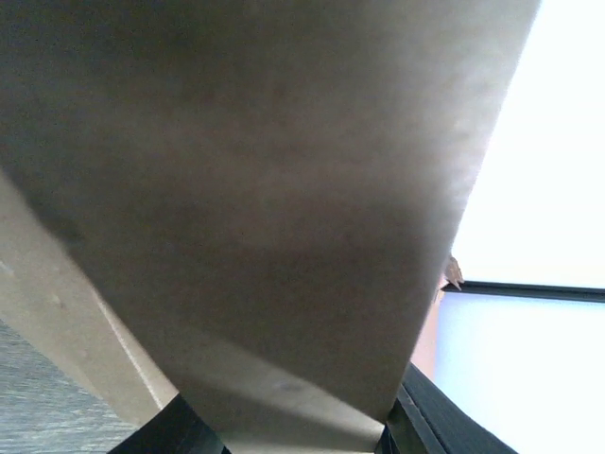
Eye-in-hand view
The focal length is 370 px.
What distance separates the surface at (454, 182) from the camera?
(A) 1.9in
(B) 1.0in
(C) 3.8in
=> (A)
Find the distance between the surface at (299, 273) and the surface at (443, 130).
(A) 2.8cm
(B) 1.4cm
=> (A)
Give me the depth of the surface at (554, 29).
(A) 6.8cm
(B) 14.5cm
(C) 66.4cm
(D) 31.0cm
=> (D)
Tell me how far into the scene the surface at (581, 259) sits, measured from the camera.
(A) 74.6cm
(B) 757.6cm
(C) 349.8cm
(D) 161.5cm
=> (A)
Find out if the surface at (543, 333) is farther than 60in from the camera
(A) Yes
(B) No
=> (B)
